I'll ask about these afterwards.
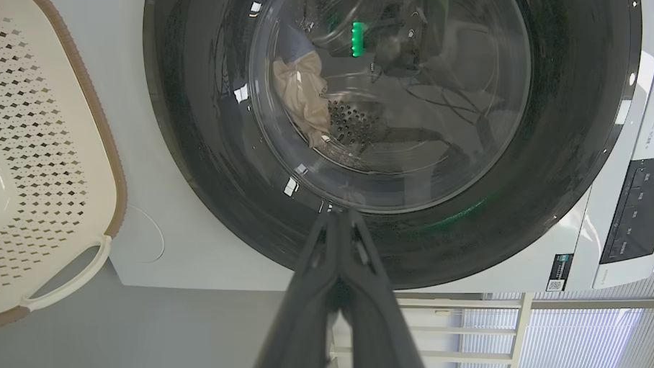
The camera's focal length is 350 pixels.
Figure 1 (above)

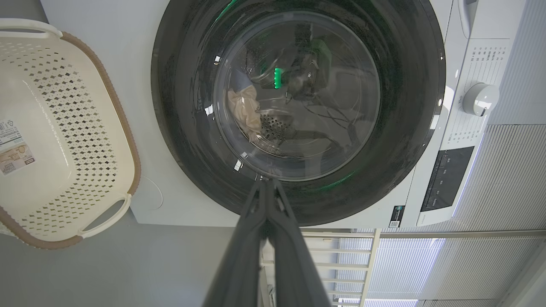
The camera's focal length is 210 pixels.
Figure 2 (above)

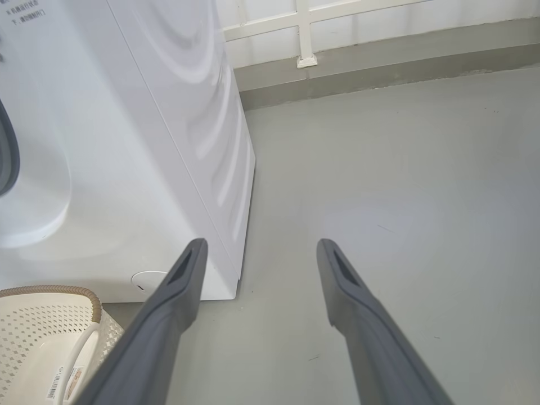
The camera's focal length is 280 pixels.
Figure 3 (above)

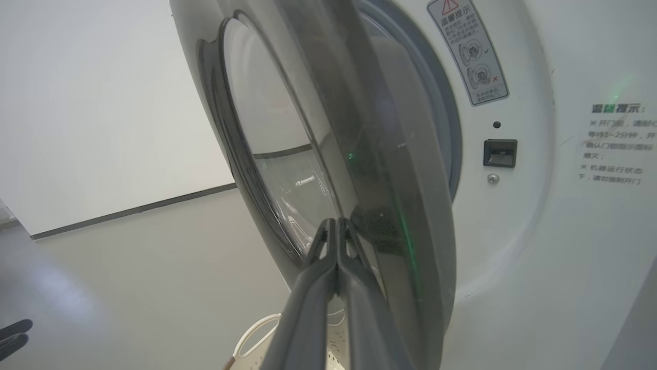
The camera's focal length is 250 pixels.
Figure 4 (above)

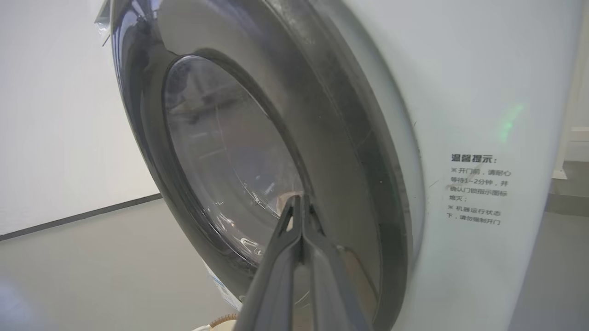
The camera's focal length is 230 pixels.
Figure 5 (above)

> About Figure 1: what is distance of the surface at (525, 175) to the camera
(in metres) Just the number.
0.355
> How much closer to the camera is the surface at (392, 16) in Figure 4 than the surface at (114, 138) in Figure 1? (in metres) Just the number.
0.260
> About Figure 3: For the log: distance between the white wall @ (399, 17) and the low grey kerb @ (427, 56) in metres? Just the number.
0.229
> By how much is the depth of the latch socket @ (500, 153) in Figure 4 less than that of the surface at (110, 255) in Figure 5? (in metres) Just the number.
0.844
